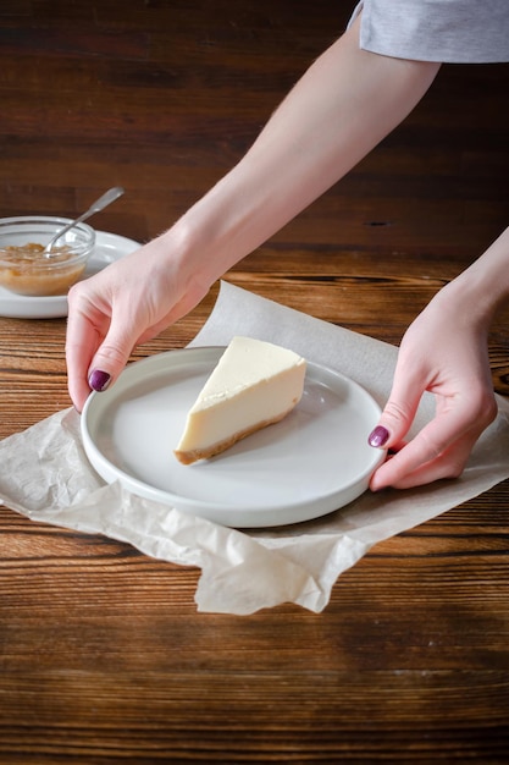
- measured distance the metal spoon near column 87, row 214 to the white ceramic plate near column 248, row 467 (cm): 40.7
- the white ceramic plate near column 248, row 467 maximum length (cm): 19.9
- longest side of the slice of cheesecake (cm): 10.7
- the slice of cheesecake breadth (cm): 5.2
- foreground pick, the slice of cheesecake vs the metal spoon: slice of cheesecake
